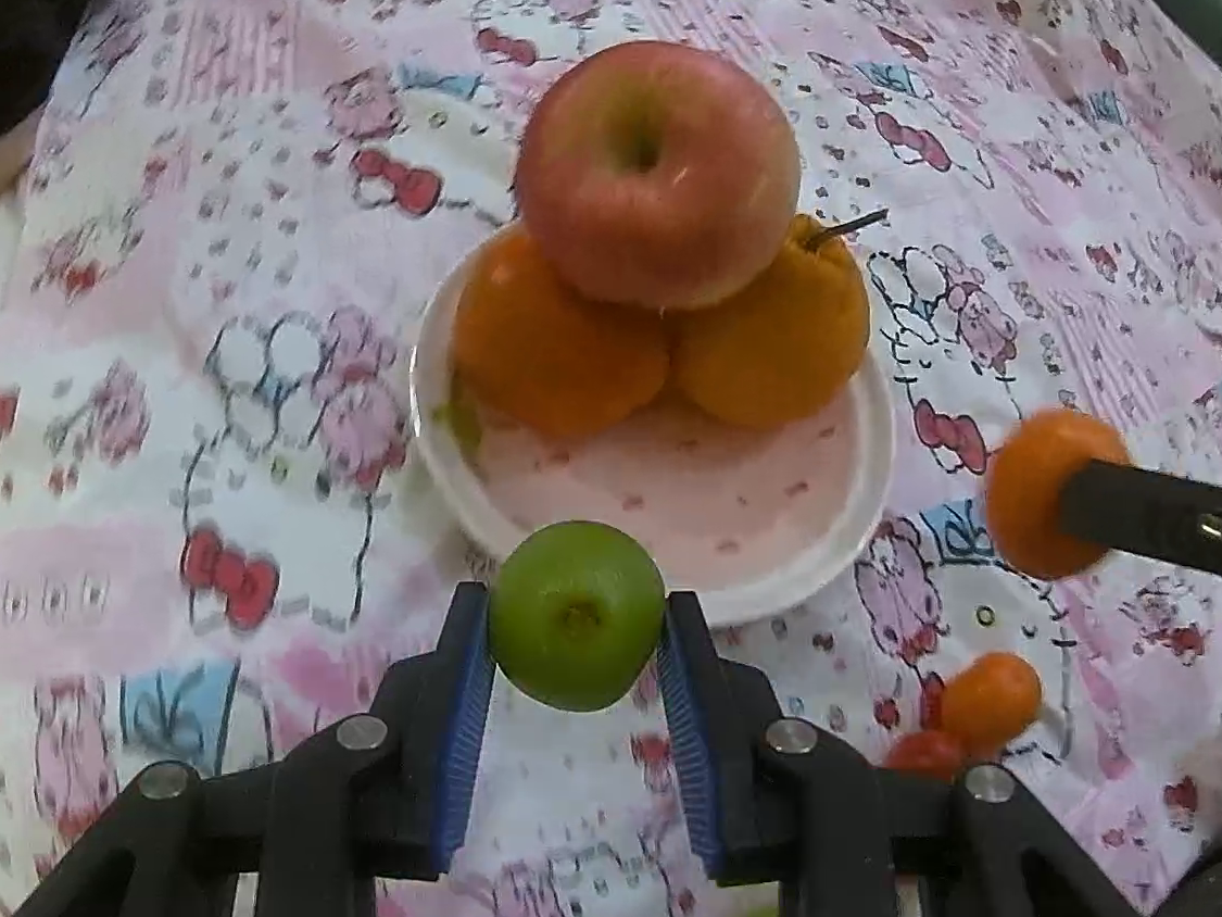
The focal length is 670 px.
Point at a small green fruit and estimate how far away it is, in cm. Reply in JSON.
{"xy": [578, 602], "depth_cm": 10.5}
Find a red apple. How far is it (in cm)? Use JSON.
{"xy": [656, 170], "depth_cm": 16.5}
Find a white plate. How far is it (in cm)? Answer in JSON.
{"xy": [753, 563], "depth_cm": 24.1}
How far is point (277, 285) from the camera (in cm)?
27.4
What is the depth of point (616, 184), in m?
0.17
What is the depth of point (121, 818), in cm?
5.6
